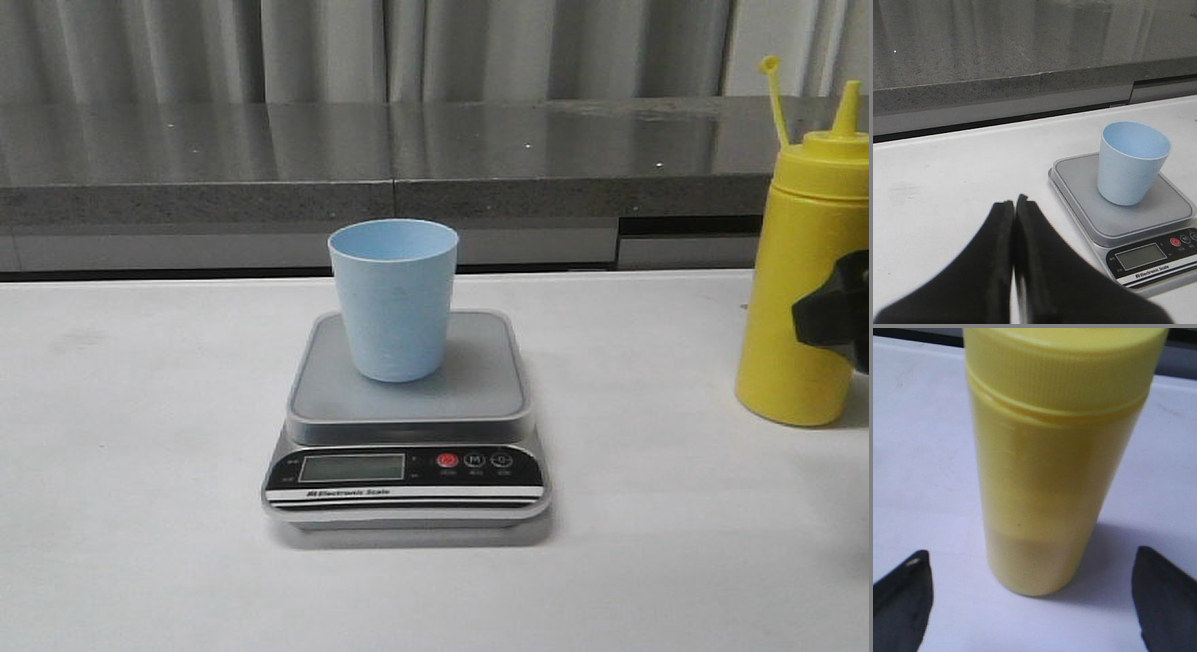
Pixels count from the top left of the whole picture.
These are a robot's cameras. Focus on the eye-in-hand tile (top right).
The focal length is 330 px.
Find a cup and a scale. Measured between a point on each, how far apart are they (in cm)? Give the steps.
Cup: at (1132, 162), depth ≈ 35.4 cm
Scale: at (1148, 223), depth ≈ 39.0 cm
Offset in the image plane ≈ 7.9 cm
Depth offset = 39.0 - 35.4 = 3.6 cm
Total distance = sqrt(offset in the image plane^2 + depth offset^2) = sqrt(7.9^2 + 3.6^2) = 8.7 cm
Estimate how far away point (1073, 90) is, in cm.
63.1
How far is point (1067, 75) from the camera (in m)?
0.596
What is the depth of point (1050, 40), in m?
0.733
